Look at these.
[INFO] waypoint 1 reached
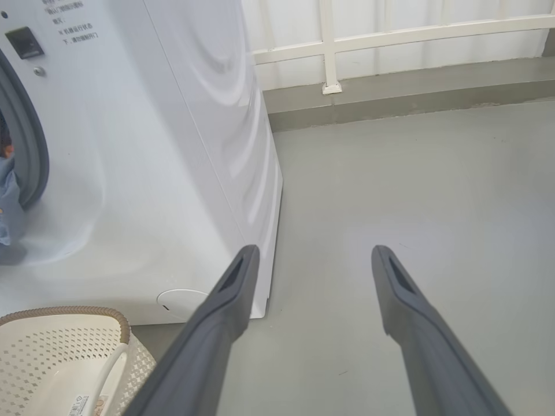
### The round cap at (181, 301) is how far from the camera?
18.0 in

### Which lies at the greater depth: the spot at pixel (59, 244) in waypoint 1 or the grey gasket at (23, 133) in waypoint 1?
the spot at pixel (59, 244) in waypoint 1

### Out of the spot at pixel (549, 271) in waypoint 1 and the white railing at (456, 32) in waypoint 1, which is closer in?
the spot at pixel (549, 271) in waypoint 1

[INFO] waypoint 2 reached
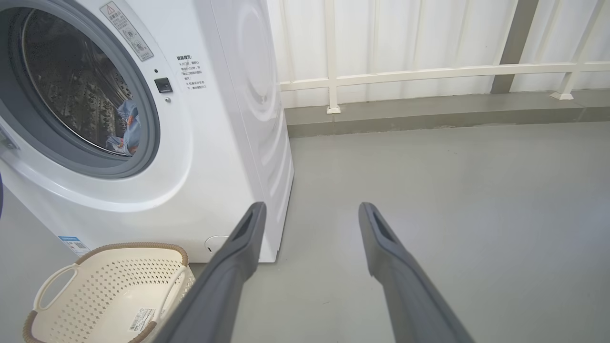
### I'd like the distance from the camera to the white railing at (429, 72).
41.0 in

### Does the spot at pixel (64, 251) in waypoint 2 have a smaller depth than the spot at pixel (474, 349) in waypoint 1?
no

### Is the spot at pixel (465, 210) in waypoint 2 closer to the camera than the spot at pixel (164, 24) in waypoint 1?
no

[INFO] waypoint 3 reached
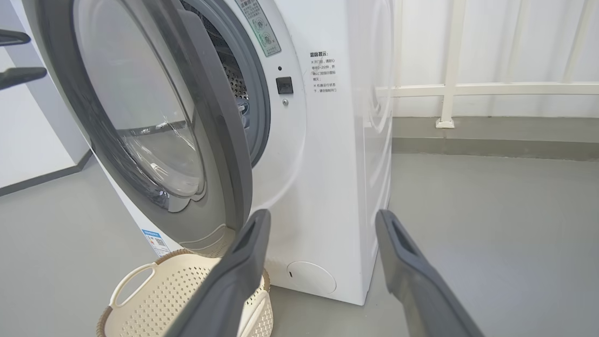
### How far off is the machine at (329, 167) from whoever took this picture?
14.6 in

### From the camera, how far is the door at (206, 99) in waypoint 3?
8.6 in

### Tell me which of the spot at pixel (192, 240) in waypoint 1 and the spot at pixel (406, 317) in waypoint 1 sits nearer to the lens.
the spot at pixel (406, 317) in waypoint 1

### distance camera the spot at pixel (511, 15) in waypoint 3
32.1 in

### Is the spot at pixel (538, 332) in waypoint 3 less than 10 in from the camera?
no

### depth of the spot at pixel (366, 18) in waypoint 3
13.0 in

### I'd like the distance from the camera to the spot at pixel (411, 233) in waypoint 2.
24.0 in

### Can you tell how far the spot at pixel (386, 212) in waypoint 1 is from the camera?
24.2 in

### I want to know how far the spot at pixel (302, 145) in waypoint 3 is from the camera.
14.9 in

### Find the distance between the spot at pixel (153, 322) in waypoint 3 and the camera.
21.5 in

